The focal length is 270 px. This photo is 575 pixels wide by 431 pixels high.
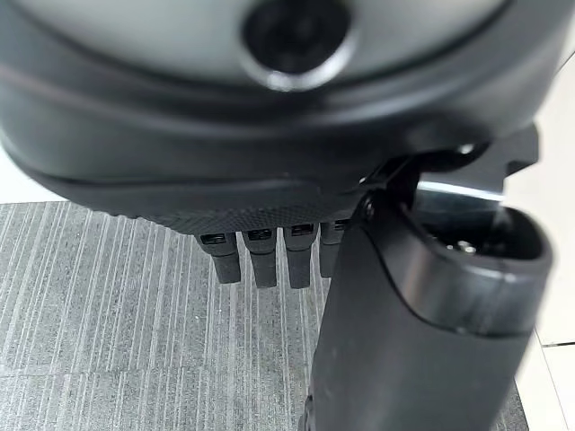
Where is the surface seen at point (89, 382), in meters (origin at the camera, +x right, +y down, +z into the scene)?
(-0.380, 0.280, 0.484)

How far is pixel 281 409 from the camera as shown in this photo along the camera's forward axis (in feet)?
1.526

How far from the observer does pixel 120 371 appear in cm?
49.0

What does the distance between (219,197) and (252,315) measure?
512 millimetres

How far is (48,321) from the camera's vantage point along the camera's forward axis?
20.71 inches

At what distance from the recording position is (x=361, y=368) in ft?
0.200

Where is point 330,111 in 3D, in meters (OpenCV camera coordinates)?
(0.005, -0.021, 0.049)

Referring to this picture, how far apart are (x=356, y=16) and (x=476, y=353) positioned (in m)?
0.061

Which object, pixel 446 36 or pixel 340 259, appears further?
pixel 340 259

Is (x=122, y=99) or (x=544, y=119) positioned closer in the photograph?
(x=122, y=99)

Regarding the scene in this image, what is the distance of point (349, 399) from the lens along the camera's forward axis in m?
0.065

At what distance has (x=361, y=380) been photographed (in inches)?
2.41

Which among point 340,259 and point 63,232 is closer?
point 340,259

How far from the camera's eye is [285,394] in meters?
0.475

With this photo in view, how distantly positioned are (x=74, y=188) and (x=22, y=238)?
787 millimetres

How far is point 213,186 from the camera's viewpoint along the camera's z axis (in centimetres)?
6.1

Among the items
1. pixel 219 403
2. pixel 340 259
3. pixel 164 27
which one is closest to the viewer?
pixel 164 27

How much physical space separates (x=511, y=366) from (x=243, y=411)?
1.716 ft

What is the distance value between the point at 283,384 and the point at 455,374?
1.645 feet

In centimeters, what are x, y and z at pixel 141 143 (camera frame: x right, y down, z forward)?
(-2.9, -1.5, 5.0)

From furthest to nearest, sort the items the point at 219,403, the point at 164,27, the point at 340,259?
the point at 219,403 → the point at 340,259 → the point at 164,27

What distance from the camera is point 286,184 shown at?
0.062m

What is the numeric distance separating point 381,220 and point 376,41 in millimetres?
33
